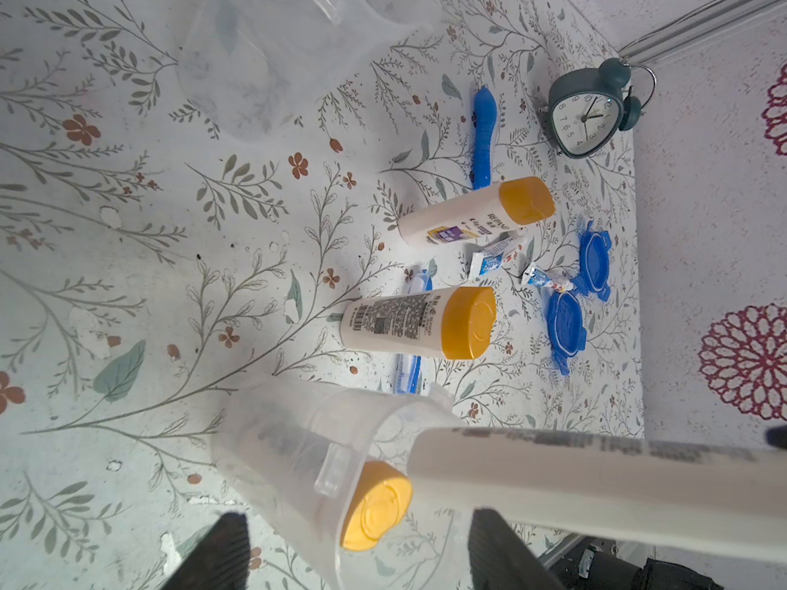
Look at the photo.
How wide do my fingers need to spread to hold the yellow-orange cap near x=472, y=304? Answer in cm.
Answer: 2.9 centimetres.
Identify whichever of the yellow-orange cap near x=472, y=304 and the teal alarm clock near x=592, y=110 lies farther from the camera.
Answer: The teal alarm clock.
